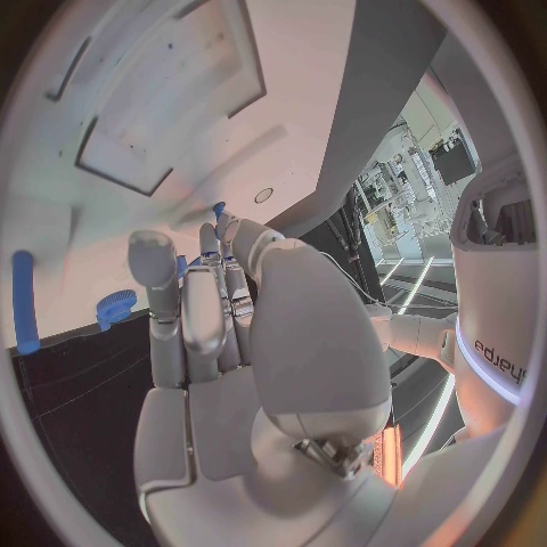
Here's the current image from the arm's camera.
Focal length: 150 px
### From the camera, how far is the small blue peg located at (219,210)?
approximately 12.2 cm

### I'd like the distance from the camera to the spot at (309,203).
approximately 28.8 cm

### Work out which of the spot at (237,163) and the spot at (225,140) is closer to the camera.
the spot at (225,140)

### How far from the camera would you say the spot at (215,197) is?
approximately 11.7 cm

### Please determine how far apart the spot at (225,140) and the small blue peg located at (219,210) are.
approximately 5.4 cm

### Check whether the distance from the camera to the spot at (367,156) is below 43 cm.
yes

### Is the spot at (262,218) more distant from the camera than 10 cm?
yes

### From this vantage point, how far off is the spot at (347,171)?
approximately 23.2 cm

